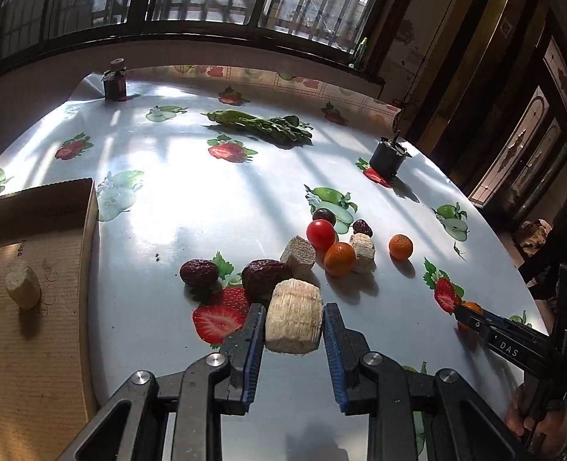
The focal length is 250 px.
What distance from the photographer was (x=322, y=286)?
0.753 ft

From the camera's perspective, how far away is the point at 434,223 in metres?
0.380

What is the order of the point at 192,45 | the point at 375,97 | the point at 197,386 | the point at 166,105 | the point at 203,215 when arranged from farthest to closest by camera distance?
the point at 375,97 > the point at 192,45 > the point at 166,105 > the point at 203,215 > the point at 197,386

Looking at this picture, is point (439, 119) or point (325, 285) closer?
point (325, 285)

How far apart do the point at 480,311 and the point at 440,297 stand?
0.186 ft

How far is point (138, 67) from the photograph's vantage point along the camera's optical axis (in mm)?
864

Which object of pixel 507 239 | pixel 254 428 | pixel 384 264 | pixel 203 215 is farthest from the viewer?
pixel 507 239

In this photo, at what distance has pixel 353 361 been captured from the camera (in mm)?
72

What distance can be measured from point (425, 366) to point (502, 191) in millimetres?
3205

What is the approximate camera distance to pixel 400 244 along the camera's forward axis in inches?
10.75

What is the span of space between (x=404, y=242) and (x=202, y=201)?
0.235 metres

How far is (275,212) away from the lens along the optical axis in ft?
0.930

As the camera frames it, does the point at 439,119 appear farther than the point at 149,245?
Yes

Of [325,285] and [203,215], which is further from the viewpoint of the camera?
[203,215]

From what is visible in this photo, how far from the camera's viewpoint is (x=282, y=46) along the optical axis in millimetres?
1053

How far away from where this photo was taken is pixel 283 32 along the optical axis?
1001 mm

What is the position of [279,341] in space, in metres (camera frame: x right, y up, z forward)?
(-0.002, -0.045, 0.097)

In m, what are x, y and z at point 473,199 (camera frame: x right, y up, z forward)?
(2.098, 0.377, 2.223)

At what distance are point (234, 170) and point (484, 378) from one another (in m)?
0.409

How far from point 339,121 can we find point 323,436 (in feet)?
2.098

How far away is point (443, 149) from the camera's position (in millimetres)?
1154

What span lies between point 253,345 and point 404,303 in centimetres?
21.3

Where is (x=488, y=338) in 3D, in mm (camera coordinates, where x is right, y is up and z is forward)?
(181, -93, 153)
